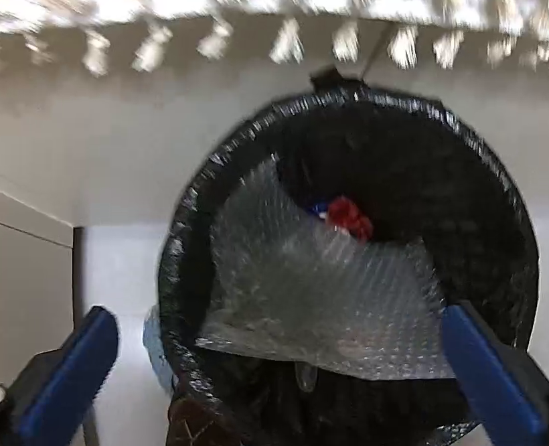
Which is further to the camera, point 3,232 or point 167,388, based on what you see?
point 167,388

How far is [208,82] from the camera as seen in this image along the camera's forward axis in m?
0.27

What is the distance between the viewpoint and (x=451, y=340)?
10.6cm

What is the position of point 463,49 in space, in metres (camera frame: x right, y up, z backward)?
(0.107, 0.096, -0.200)

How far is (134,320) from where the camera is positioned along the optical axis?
0.84 m

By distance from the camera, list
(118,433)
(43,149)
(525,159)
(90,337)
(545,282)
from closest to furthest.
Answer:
(90,337), (43,149), (525,159), (118,433), (545,282)

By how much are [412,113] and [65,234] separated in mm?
685

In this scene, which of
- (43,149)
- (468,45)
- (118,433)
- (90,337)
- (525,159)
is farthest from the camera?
(118,433)

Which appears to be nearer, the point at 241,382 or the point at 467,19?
the point at 467,19

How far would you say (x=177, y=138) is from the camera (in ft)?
1.22

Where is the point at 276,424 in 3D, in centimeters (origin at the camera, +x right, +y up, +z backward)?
(0.1, -14.5, -27.2)

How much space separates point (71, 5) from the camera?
132 mm

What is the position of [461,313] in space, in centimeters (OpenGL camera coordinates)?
(5.1, -2.5, -10.2)

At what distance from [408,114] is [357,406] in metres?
0.25

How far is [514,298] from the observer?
0.29 m

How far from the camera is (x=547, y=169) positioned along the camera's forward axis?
1.782ft

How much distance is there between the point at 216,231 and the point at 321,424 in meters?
0.17

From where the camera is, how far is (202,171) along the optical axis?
268mm

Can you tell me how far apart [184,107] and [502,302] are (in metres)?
0.30

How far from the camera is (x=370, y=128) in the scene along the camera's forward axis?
0.32 m

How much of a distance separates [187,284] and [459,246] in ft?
0.81

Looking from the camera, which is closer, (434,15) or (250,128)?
(434,15)

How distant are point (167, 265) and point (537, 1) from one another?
25.9cm
